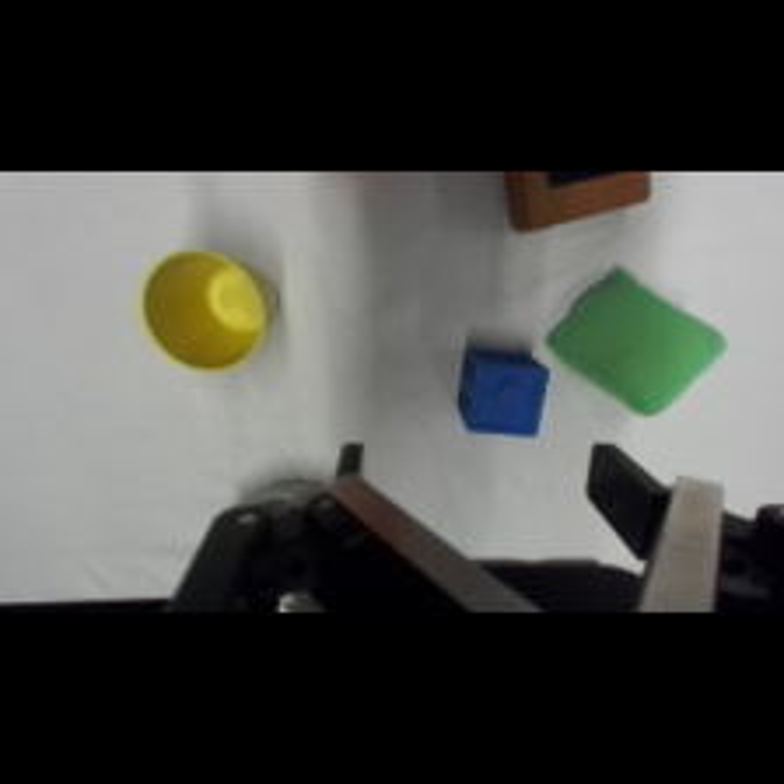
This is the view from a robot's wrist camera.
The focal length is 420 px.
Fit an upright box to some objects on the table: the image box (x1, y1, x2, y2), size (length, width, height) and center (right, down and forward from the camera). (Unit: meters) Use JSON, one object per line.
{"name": "blue cube", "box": [458, 350, 550, 438], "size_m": [0.061, 0.061, 0.051], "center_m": [0.086, -0.003, 0.349]}
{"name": "green bean bag", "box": [550, 270, 724, 416], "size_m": [0.085, 0.081, 0.063], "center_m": [0.184, -0.039, 0.332]}
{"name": "yellow cup", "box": [144, 252, 276, 371], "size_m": [0.076, 0.074, 0.073], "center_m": [-0.128, -0.062, 0.319]}

